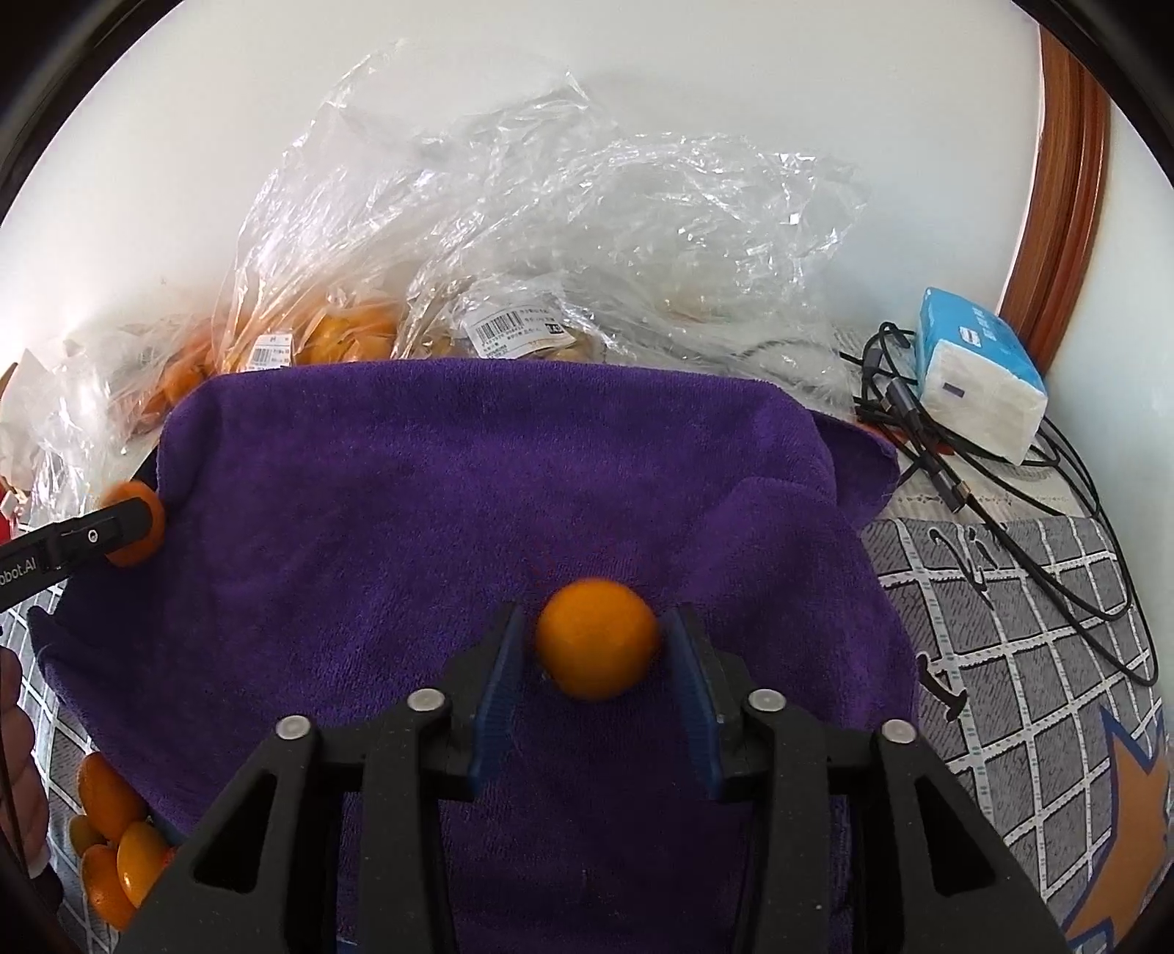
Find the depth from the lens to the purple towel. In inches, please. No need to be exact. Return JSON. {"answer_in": 7}
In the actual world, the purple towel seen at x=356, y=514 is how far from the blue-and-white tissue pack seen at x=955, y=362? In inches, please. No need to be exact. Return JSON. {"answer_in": 13}
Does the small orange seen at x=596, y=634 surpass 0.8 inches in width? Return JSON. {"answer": true}
